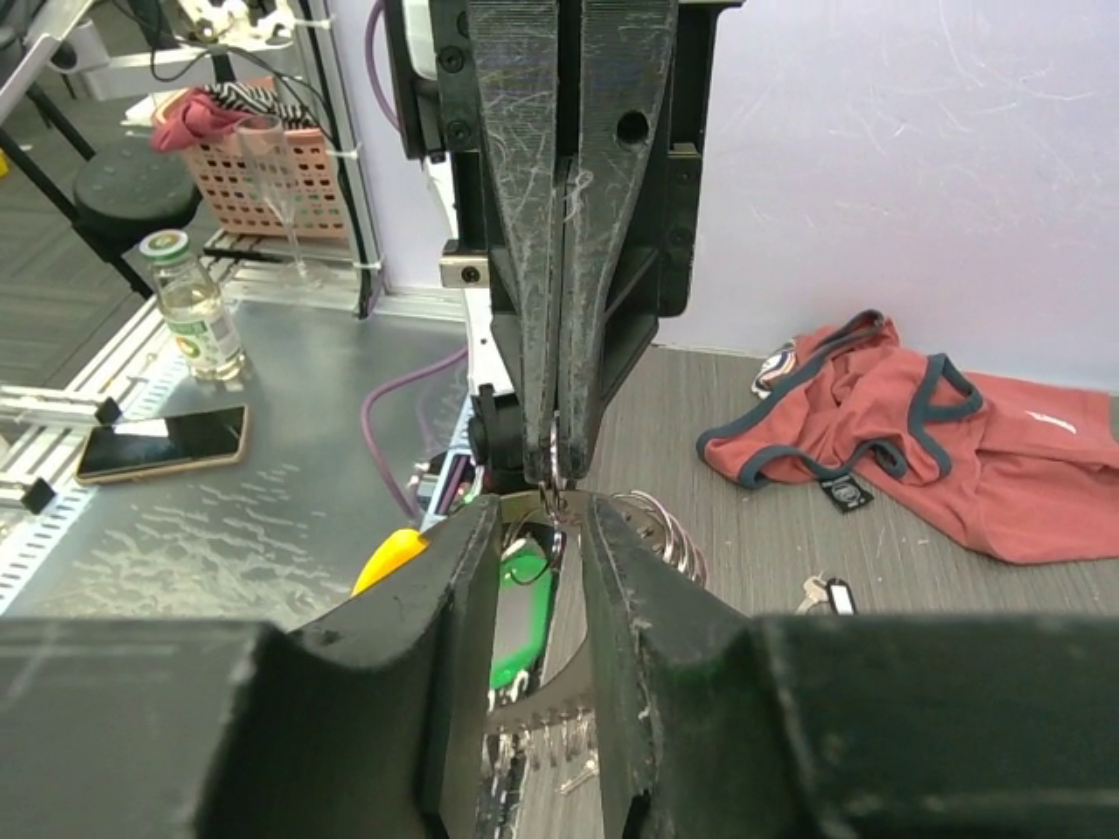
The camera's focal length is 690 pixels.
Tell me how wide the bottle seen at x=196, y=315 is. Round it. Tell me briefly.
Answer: Just about 6 centimetres.
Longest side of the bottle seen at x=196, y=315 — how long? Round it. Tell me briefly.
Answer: Approximately 17 centimetres.
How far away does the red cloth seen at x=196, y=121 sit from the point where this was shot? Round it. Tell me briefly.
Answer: About 85 centimetres from the camera.
